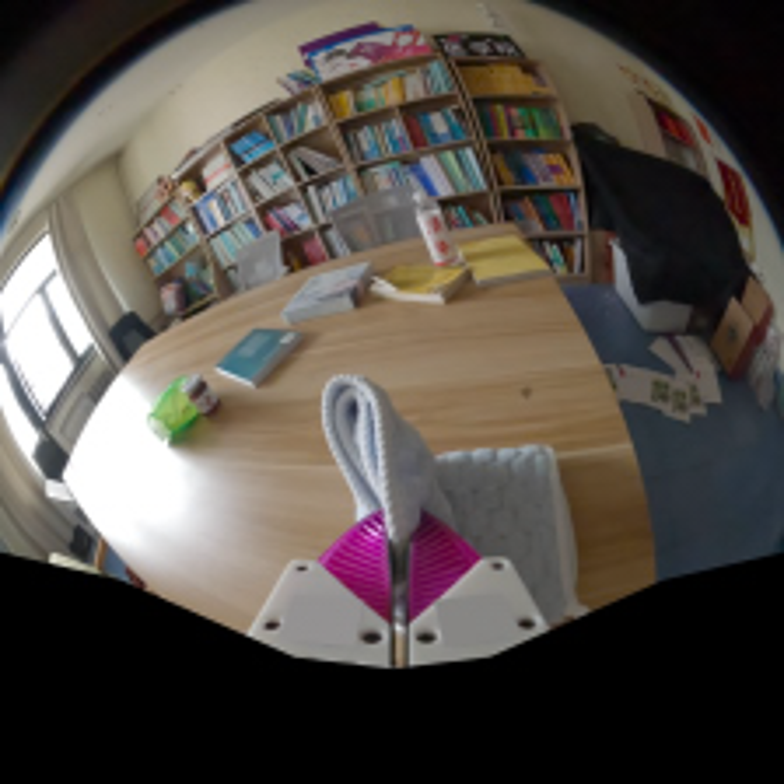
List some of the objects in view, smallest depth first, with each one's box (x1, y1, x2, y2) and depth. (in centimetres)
small brown jar: [182, 374, 220, 416], 56.3 cm
white bottle: [413, 192, 462, 266], 66.6 cm
yellow book: [458, 234, 553, 287], 66.9 cm
teal book: [217, 329, 301, 388], 69.5 cm
yellow book: [371, 266, 469, 304], 70.4 cm
gray book: [280, 262, 371, 326], 73.3 cm
gray chair: [329, 186, 420, 252], 141.6 cm
wooden bookshelf: [444, 56, 592, 284], 149.2 cm
gray chair: [234, 231, 287, 290], 206.7 cm

